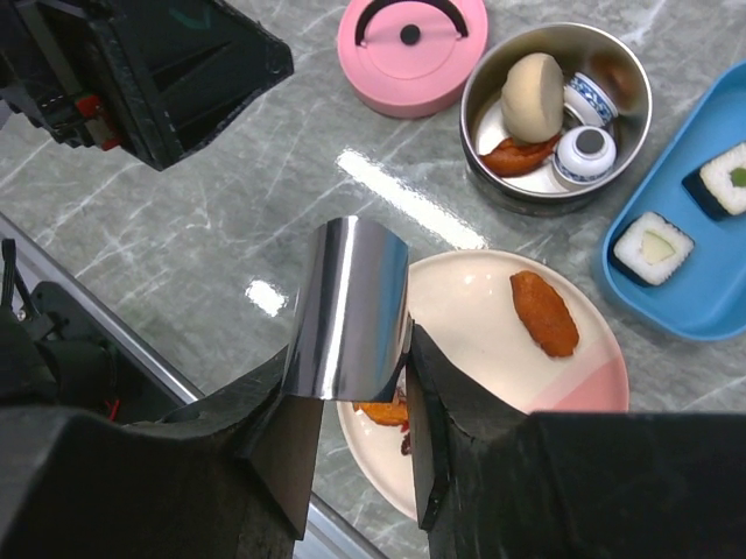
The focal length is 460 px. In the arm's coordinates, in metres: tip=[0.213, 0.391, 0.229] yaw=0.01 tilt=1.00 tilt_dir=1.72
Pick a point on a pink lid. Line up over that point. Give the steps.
Pink lid: pixel (410, 52)
Going straight down, the gripper lands at: (437, 331)
Offset right in the image ≈ -0.017 m
Offset up in the image ≈ 0.222 m
Image right, in the arm's axes = (cos(yaw), sin(yaw)) = (cos(0.01), sin(0.01)) = (1.000, 0.010)
Image up, in the arm's axes = (-sin(yaw), cos(yaw)) = (-0.010, 1.000)
Move = offset right * image right + offset up * image up = -0.017 * (1.000, 0.010) + 0.222 * (-0.010, 1.000) = (-0.019, 0.222) m
Goal = tip + move = (0.213, 0.391) + (-0.019, 0.222) = (0.194, 0.613) m
Length of the move = sqrt((-0.019)^2 + 0.222^2) = 0.223 m
Lined up before the move (within 0.02 m)? 0.223 >= 0.02, so no
